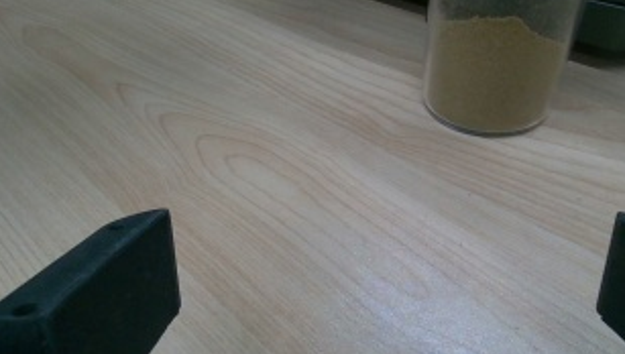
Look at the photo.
[request] Which is more close to camera, point <473, 218> or point <296, 338>?
[reply] point <296, 338>
[request] Who's farther from the camera here, point <188, 198> or point <231, 306>?
[reply] point <188, 198>
[request] farther from camera: point <450, 182> than point <377, 108>? Write 1 for yes and 0 for no.
[reply] 0
[request] How far into the scene is point <249, 281>, counting from the camera, in centimetres? Leave out the unit.
[reply] 12.5
